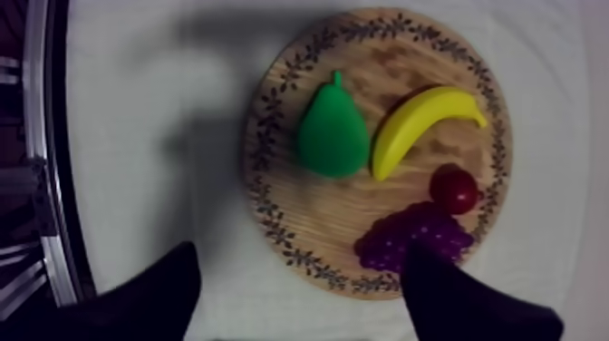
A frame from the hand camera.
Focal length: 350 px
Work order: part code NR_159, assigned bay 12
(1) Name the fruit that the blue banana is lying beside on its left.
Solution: The banana is yellow, not blue, and the green pear-shaped fruit is on its left.
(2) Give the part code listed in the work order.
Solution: NR_159
(3) What's the spatial distance between the small red fruit at pixel (452,188) and the surface at (306,157)? A rough figure will do. Write numbers in words.
Solution: fifteen centimetres
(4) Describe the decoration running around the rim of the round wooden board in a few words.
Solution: Dark leafy vine pattern
(5) distance the banana at pixel (422,122) and the wooden board at pixel (271,227)
A rough figure will do. Write numbers in words.
Solution: seventeen centimetres
(6) how far between the surface at (395,218) and the surface at (513,280)
A rough figure will do. Write numbers in words.
Solution: twenty-four centimetres
(7) What depth would a depth sensor at the camera report for the banana at pixel (422,122)? A rough figure will do. Write numbers in words.
Solution: thirty-one centimetres
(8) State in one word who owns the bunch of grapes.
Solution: Unknown
